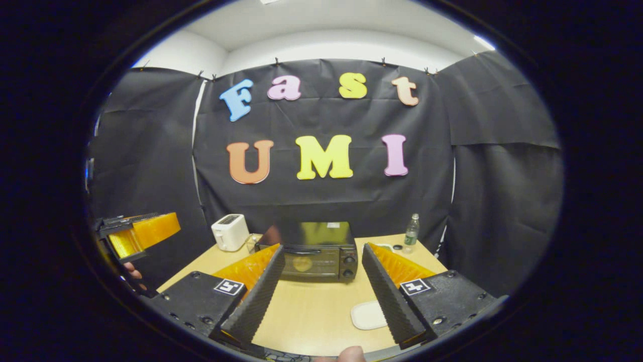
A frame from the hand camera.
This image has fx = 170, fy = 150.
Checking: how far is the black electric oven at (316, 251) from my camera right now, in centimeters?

approx. 46.2 cm

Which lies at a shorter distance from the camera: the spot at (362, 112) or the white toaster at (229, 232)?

the white toaster at (229, 232)

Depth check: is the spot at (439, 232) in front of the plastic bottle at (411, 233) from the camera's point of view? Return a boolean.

false

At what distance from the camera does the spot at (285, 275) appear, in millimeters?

approx. 530 mm

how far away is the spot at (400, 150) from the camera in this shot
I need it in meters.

approx. 0.960 m

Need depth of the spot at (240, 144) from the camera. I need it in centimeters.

approx. 89.7 cm

